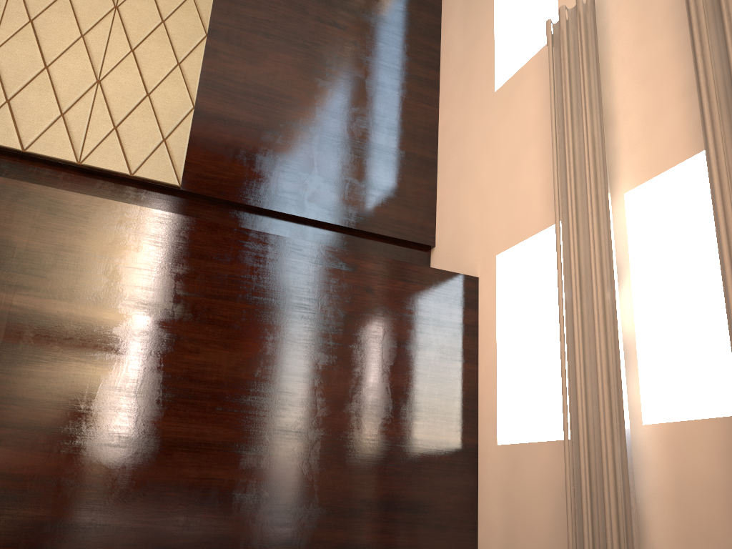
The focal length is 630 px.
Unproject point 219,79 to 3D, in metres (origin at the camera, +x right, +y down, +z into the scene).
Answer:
(-1.02, -1.35, 4.39)

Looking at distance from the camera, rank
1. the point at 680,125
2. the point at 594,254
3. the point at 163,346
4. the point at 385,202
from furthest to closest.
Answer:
the point at 385,202 > the point at 163,346 > the point at 594,254 > the point at 680,125

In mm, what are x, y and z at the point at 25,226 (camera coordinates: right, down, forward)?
(-1653, -234, 3076)

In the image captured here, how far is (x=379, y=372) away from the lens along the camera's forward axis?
3.59 metres

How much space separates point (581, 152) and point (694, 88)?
0.65 m

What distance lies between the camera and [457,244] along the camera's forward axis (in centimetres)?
440

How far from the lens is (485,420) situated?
3.69 metres

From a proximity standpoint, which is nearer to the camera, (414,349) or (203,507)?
(203,507)

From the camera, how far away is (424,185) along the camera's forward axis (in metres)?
4.82

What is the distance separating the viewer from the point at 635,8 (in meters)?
3.14

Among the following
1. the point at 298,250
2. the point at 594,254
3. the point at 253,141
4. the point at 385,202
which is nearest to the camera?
the point at 594,254

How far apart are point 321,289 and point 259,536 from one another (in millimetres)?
1324

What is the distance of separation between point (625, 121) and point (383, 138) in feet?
6.87

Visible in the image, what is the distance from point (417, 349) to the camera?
3.73m

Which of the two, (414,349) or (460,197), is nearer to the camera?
(414,349)

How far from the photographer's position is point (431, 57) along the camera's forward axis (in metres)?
5.22

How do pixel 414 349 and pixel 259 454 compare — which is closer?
pixel 259 454

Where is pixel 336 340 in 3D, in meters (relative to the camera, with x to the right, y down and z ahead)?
(-0.17, 0.37, 3.54)

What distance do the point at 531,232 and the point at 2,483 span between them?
2894 mm

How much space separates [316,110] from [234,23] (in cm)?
85

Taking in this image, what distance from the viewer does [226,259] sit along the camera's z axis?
3427mm

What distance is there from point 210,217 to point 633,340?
2.67 meters

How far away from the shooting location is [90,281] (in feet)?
10.2
